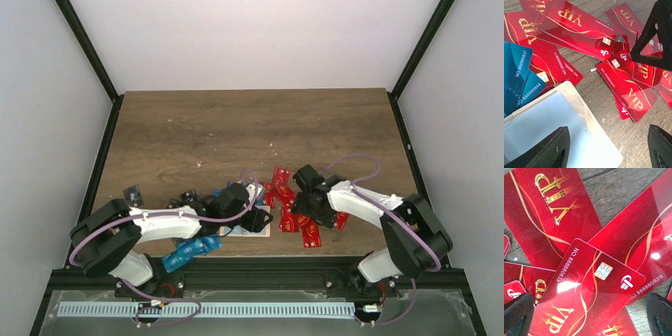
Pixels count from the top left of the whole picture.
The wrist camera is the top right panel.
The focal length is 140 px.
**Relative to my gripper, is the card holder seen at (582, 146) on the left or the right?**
For the card holder seen at (582, 146), it's left.

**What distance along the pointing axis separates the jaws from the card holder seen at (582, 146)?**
About 2.3 centimetres along the axis.

